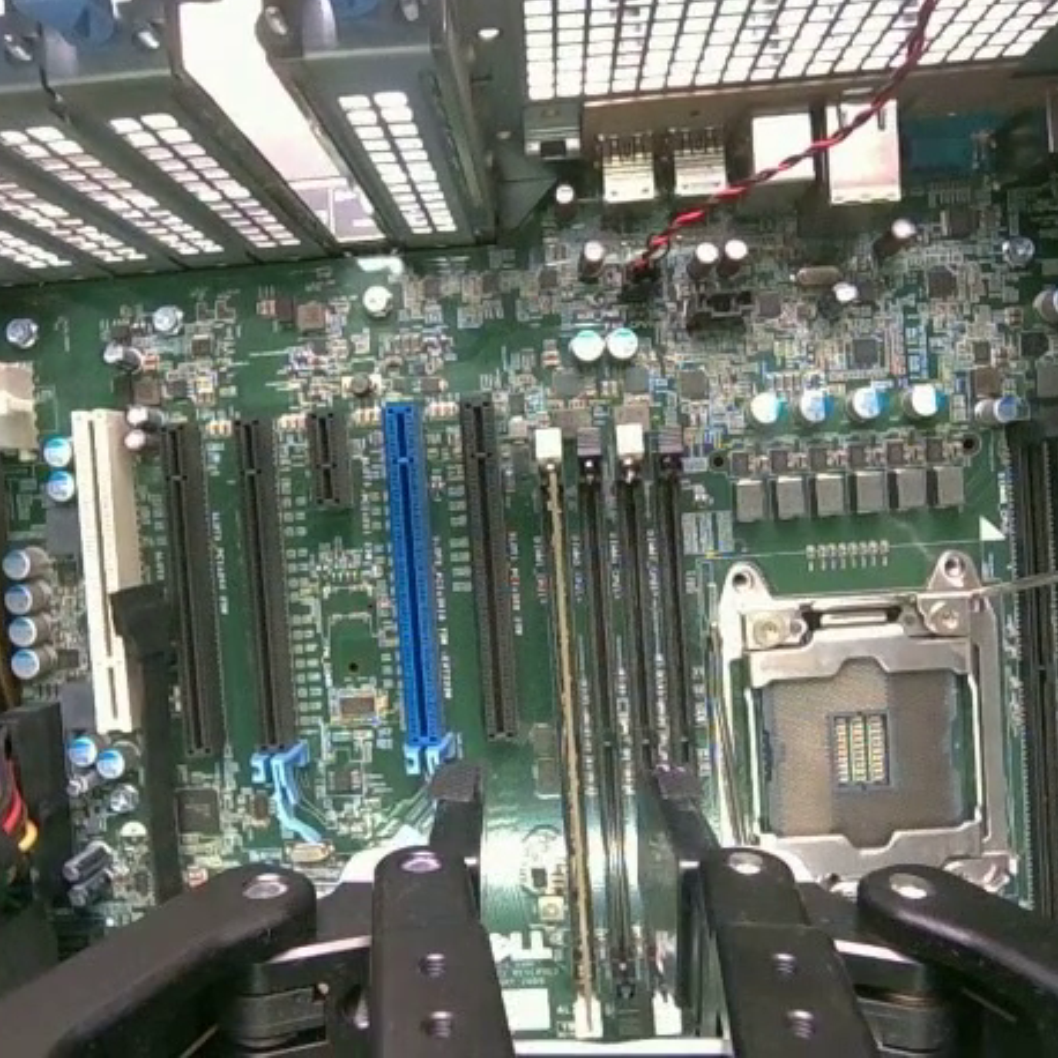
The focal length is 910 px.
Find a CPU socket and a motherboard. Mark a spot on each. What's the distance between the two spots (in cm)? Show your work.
CPU socket: at (867, 694), depth ~ 24.2 cm
Motherboard: at (537, 509), depth ~ 24.7 cm
Offset across the image ~ 10.1 cm
Depth offset = 24.7 - 24.2 = 0.5 cm
Distance = sqrt(offset across the image**2 + depth offset**2) = sqrt(10.1**2 + 0.5**2) = 10.1 cm
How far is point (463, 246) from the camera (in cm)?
24.8
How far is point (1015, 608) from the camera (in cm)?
24.2
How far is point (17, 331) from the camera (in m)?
0.252
